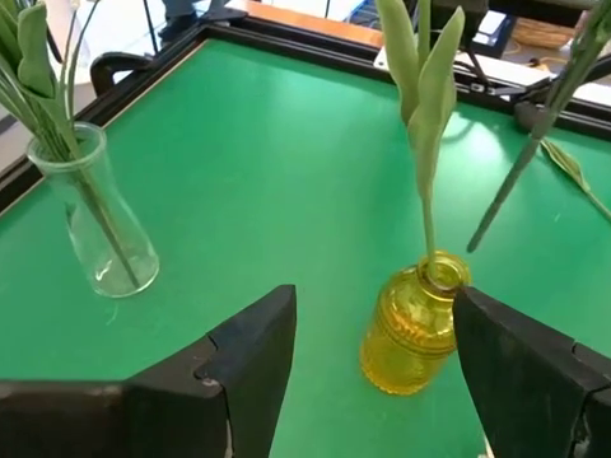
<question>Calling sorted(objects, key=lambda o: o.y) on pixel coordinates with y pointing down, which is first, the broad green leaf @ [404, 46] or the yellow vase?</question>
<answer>the broad green leaf</answer>
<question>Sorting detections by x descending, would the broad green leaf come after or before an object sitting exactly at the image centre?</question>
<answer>before</answer>
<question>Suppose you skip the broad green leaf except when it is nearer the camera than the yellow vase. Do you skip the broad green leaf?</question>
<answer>no</answer>
